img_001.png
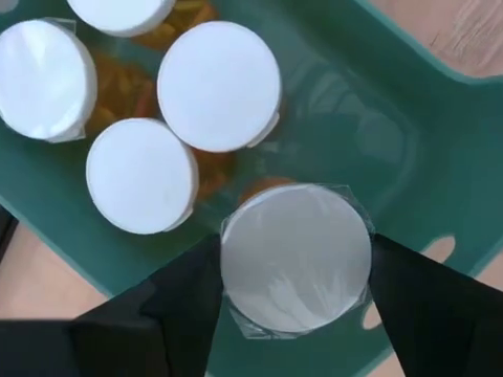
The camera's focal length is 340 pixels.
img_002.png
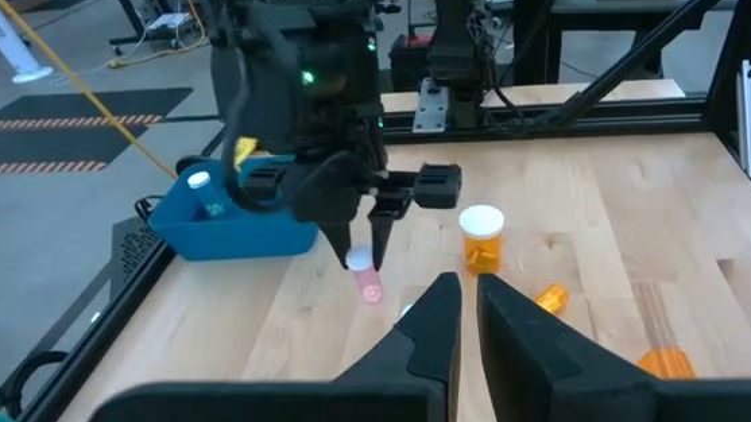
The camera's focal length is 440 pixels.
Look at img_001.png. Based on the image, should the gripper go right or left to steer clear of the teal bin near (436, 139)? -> left
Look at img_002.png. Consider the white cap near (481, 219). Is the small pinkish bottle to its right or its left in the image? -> left
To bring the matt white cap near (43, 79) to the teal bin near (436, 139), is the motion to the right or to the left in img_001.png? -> right
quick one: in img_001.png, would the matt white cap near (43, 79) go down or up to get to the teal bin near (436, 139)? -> down
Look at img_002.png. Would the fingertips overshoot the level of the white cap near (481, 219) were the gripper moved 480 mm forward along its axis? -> yes
